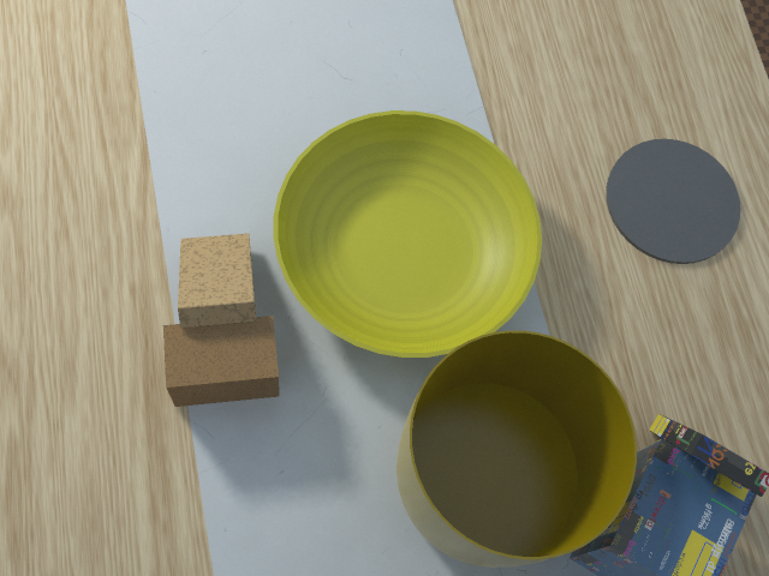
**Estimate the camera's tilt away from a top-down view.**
21 degrees

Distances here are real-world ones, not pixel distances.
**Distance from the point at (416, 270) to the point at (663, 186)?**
20.2 cm

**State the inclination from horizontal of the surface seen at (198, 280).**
37 degrees

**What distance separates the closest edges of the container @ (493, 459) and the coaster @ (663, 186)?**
14.1 cm

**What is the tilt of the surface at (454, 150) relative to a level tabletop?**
47 degrees

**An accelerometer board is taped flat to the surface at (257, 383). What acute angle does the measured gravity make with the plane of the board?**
1 degree

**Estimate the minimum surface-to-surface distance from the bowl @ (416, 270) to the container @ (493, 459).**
1.2 cm

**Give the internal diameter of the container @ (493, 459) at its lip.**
12.6 cm

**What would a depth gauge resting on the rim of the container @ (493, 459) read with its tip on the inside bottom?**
10.0 cm

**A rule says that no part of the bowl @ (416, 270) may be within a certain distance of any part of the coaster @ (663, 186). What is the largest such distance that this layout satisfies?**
7.6 cm

